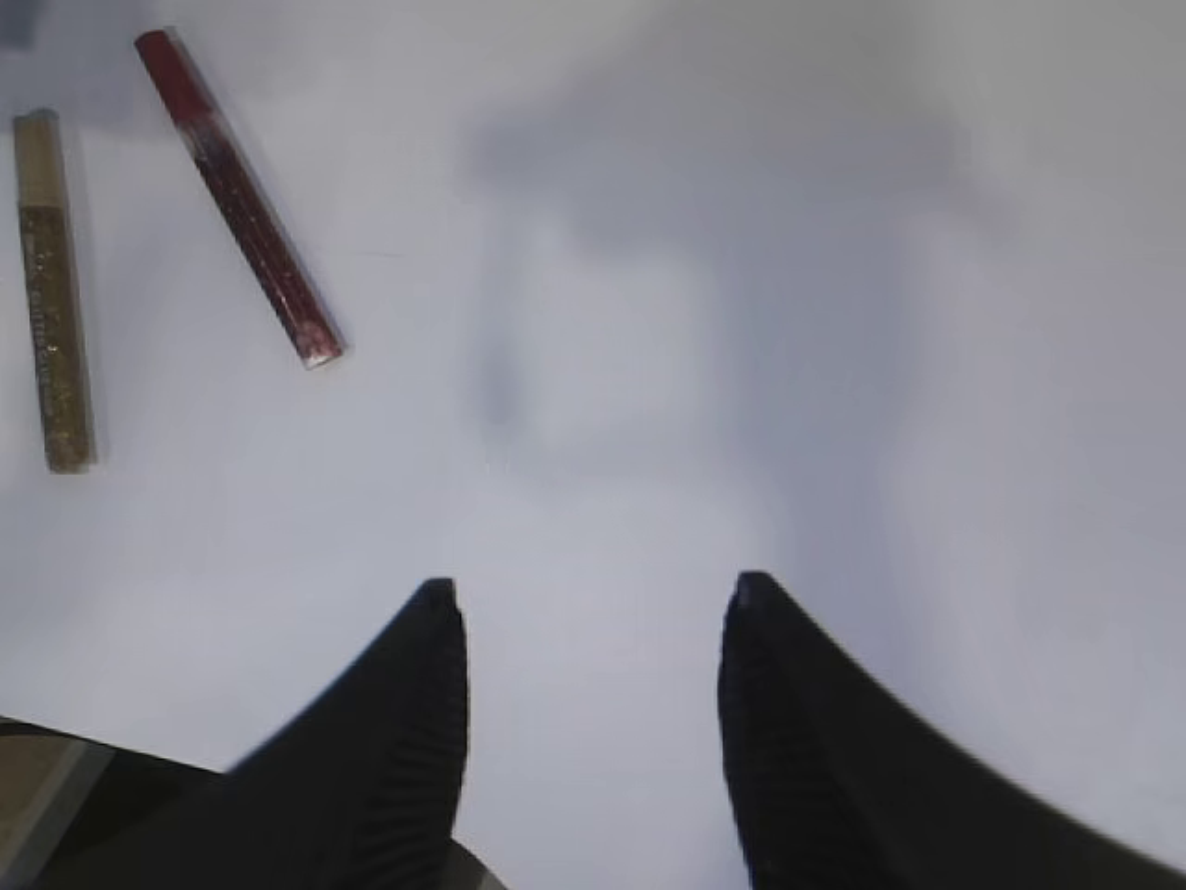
**Question:** The gold pen — real length in centimeters?
**Answer:** That's around 13.1 cm.

